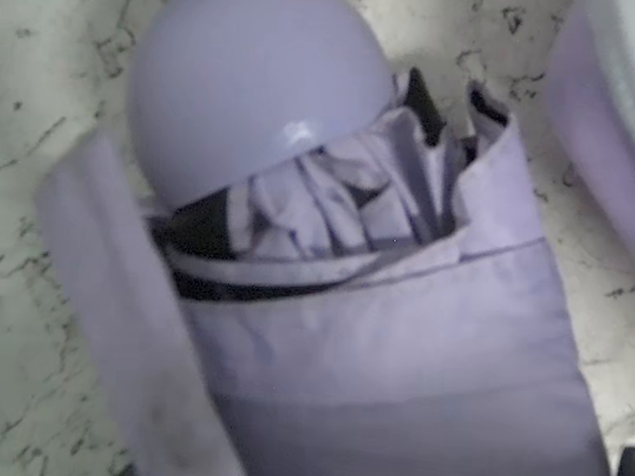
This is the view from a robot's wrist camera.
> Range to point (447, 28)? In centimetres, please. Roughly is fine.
11 centimetres
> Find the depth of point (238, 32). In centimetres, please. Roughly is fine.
8 centimetres
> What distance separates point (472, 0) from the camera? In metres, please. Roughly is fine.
0.11 metres
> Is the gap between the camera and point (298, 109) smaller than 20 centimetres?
yes
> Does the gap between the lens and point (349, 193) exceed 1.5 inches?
yes
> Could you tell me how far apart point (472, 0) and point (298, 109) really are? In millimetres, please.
56 millimetres
